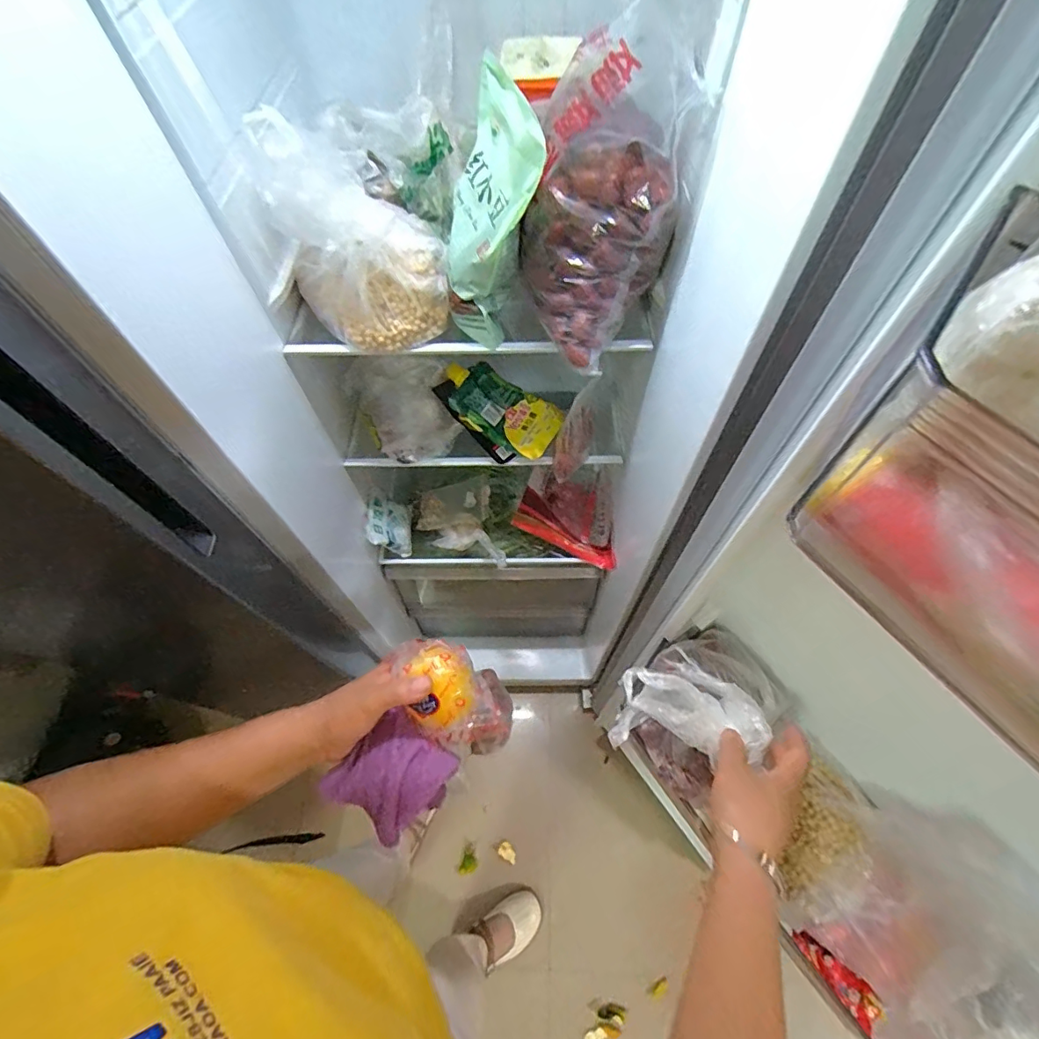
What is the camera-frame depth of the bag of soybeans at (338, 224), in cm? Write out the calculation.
Opposite edges: (249, 160), (448, 325)
Real size across the line of sight ~ 25.8 cm
Size in pixels = sqrt((448 - 249)**2 + (325 - 160)**2) = 259 px
Focal length ~ 510 px
Distance from the camera = focal length * real size / size in pixels = 510 * 25.8 / 259 = 50.8 cm
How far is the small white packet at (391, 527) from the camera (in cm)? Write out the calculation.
Opposite edges: (389, 499), (389, 552)
Real size across the line of sight ~ 9.4 cm
Size in pixels = 552 - 499 = 53 px
Distance from the camera = focal length * real size / size in pixels = 510 * 9.4 / 53 = 90.5 cm
